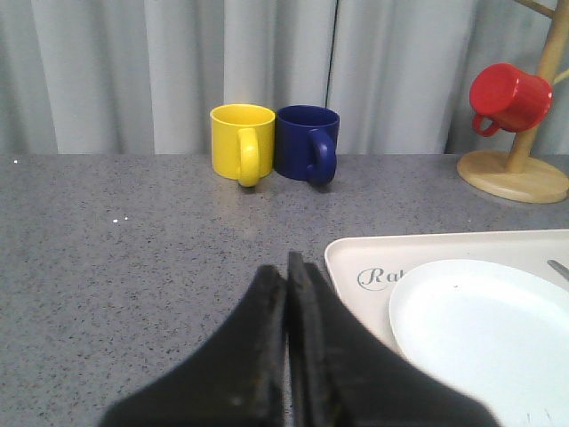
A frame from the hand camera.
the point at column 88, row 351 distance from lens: 334 mm
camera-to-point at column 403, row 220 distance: 523 mm
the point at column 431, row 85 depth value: 650 mm
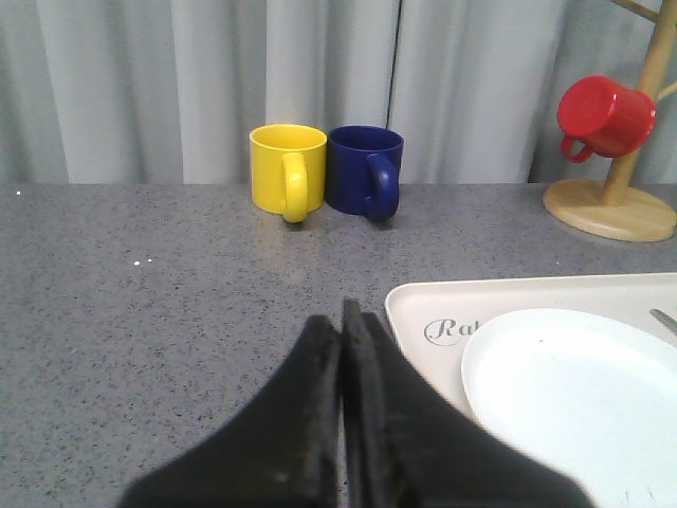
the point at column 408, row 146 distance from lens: 665 mm
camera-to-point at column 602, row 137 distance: 528 mm
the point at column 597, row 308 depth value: 463 mm
